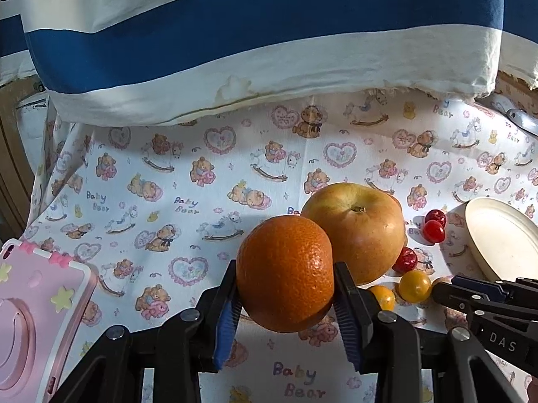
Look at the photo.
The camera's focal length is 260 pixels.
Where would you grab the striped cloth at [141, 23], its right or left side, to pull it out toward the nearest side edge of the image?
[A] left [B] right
A
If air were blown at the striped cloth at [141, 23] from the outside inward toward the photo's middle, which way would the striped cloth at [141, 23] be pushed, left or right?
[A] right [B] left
A
